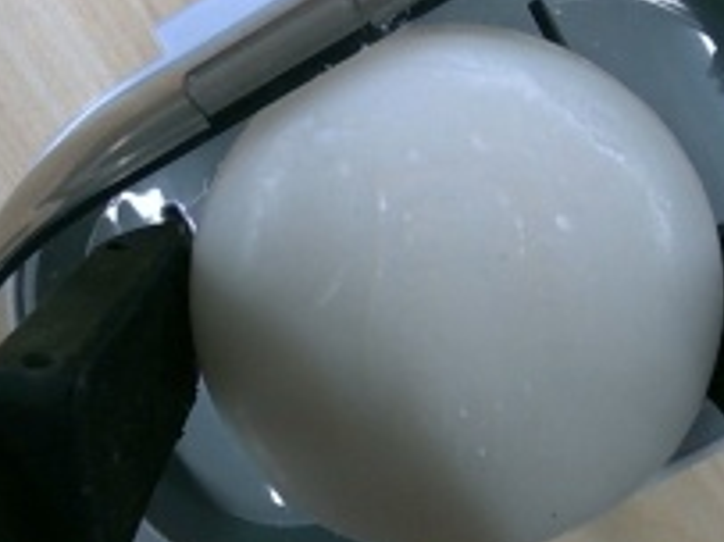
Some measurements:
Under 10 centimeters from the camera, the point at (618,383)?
yes
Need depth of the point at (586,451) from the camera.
7.9 centimeters
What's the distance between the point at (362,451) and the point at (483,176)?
3.0 centimeters
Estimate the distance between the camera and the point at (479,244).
7.4 centimeters
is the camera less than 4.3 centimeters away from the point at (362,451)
no
